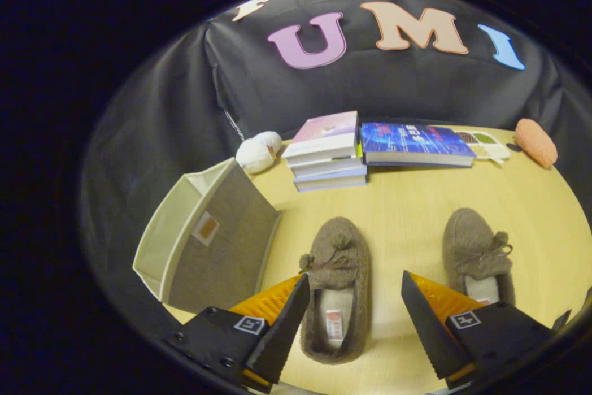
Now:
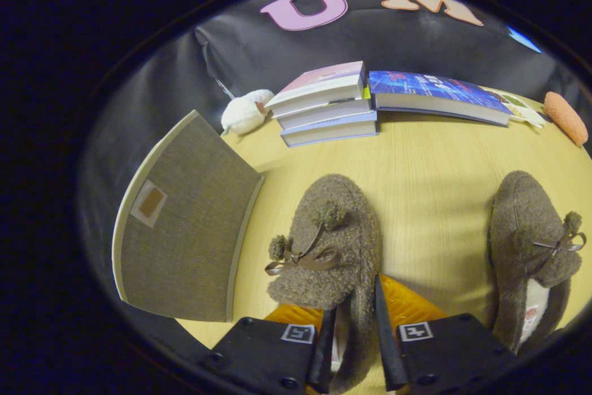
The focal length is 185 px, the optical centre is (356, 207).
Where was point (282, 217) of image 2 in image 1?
[297, 246]
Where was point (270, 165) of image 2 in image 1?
[285, 205]
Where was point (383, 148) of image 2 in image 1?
[371, 195]
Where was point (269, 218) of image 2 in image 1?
[287, 247]
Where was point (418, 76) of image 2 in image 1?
[400, 127]
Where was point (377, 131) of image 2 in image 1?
[367, 182]
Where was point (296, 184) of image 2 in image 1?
[308, 221]
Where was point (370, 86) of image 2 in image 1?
[362, 143]
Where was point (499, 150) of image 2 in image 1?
[460, 190]
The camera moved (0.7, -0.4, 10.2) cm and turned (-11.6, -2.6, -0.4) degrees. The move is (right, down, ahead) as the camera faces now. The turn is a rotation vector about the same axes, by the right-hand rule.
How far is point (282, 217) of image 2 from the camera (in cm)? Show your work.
In image 1: (297, 246)
Lens distortion: too large to triangulate
Estimated depth ≈ 22.5 cm
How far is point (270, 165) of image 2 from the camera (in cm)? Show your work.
In image 1: (285, 205)
Lens distortion: too large to triangulate
Estimated depth ≈ 28.6 cm
